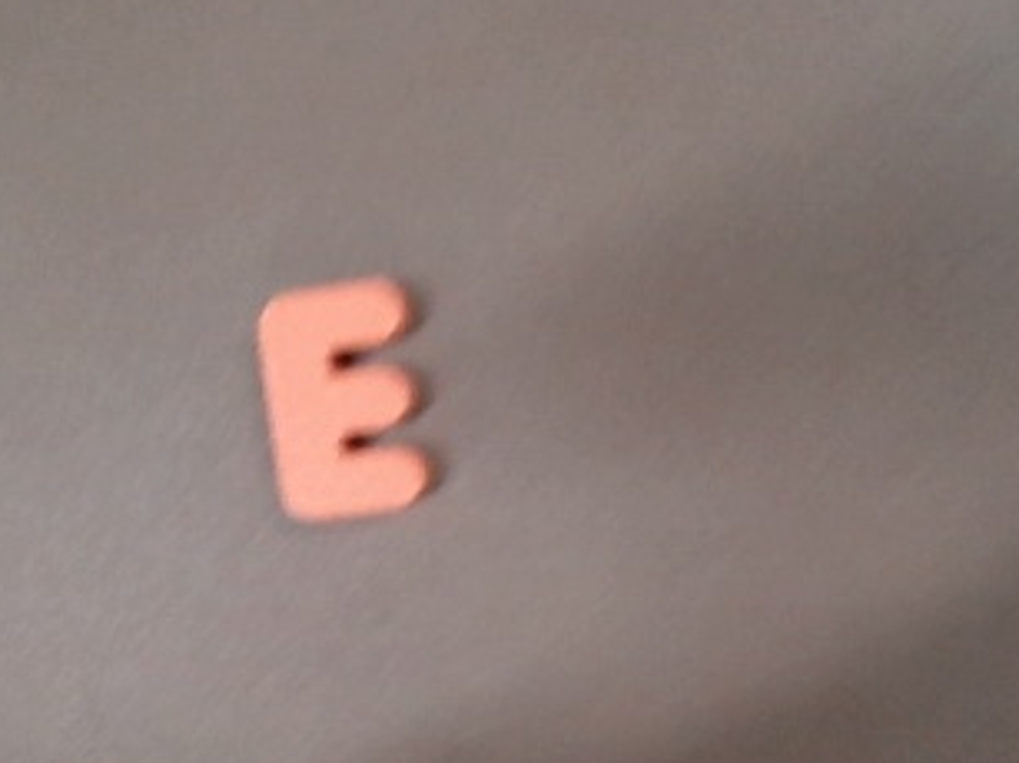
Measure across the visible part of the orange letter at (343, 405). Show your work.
Physical span ≈ 3.3 cm
Opposite edges: (328, 285), (357, 516)
Span in pixels = sqrt((357 - 328)^2 + (516 - 285)^2) = 233 px
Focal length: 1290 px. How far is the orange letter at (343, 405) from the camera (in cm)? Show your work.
Depth = focal length * physical span / span in pixels = 1290 * 3.3 / 233 = 18.3 cm
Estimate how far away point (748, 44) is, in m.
0.177
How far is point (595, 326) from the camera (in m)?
0.184
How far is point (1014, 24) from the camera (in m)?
0.174
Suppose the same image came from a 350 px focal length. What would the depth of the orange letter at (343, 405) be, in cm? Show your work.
Depth = focal length * physical span / span in pixels = 350 * 3.3 / 233 = 5.0 cm
